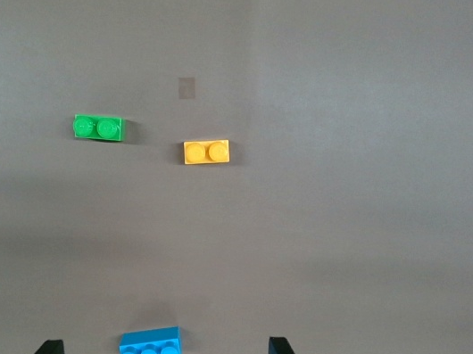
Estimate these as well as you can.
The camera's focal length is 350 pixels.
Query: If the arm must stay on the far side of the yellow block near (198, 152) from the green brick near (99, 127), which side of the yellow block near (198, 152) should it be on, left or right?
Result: right
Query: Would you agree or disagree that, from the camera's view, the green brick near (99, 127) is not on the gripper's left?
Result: disagree
